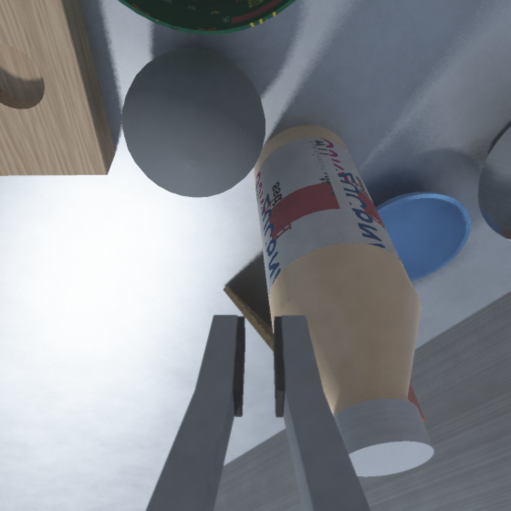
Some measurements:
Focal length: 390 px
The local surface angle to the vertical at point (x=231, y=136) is 54 degrees.
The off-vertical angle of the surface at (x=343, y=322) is 27 degrees.
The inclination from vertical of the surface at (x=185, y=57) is 8 degrees.
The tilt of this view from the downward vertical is 44 degrees.
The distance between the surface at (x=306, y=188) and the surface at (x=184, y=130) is 61 millimetres.
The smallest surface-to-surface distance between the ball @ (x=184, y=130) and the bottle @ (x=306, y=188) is 13 millimetres.
